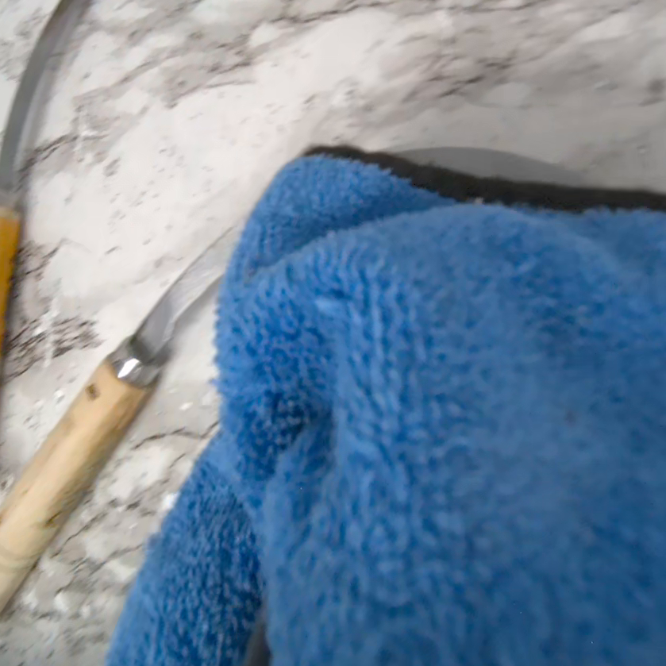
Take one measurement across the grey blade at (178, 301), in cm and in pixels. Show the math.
Physical size ~ 5.6 cm
Opposite edges: (140, 357), (231, 227)
Apparent size = sqrt((231 - 140)**2 + (357 - 227)**2) = 159 px
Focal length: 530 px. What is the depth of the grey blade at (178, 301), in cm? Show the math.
Depth = focal length * physical size / apparent size = 530 * 5.6 / 159 = 18.7 cm
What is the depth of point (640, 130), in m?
0.14
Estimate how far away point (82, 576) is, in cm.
20.3
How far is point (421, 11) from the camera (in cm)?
18.0
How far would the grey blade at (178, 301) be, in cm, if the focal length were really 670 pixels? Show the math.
Depth = focal length * physical size / apparent size = 670 * 5.6 / 159 = 23.6 cm
